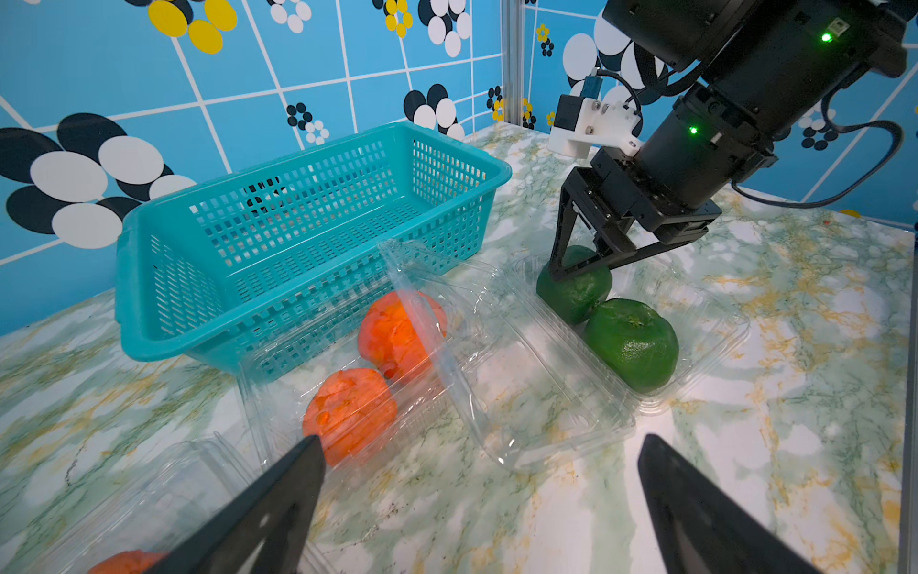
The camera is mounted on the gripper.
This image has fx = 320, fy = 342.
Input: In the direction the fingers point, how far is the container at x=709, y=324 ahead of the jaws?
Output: ~20.1 centimeters
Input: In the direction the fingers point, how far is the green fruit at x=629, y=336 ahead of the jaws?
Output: ~14.5 centimeters
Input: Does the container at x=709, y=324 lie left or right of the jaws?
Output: right
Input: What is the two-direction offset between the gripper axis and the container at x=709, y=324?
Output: 23.4 centimeters right and 10.4 centimeters down
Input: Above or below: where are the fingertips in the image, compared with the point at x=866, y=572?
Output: above
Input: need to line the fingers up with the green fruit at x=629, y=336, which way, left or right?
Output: right
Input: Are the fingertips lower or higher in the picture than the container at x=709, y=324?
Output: lower
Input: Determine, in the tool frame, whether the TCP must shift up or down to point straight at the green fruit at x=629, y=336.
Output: down
